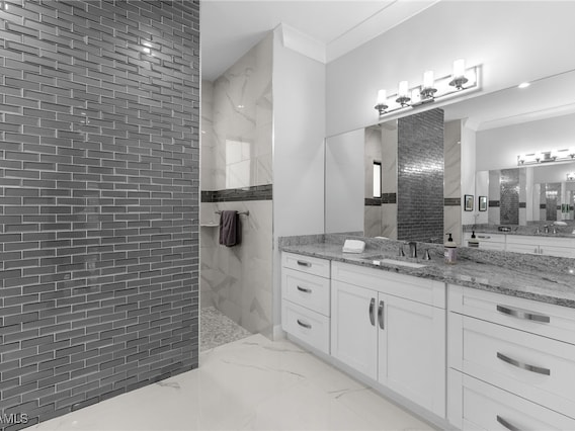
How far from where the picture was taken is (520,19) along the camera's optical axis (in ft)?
6.10

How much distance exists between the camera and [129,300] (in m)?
2.03

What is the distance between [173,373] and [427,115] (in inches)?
105

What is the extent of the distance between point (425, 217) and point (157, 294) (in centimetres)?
204

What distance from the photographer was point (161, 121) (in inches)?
85.1

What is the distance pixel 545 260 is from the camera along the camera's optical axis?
5.95 ft

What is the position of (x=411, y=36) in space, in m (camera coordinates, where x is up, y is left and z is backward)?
(1.37, -0.95, -2.39)

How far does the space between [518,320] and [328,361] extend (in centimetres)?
142

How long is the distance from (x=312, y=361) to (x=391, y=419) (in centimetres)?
77

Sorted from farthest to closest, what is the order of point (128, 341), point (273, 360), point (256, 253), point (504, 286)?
point (256, 253), point (273, 360), point (128, 341), point (504, 286)

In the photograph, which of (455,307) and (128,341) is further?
(128,341)

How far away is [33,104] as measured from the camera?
170cm

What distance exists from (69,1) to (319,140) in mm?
2107

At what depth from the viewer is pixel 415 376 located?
1767mm

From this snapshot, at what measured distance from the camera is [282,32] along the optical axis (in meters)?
2.71

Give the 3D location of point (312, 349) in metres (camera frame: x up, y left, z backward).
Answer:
(-1.10, -0.20, -2.54)

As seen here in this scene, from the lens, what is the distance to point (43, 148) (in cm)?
173

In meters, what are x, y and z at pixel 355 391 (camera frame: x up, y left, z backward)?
(-1.16, -0.45, -2.06)

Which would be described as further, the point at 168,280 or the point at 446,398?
the point at 168,280

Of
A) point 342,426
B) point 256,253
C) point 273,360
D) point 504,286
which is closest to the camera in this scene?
point 504,286

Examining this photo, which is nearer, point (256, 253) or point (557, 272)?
point (557, 272)

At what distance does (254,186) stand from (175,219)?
3.14 ft

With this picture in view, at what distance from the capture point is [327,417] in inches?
70.8
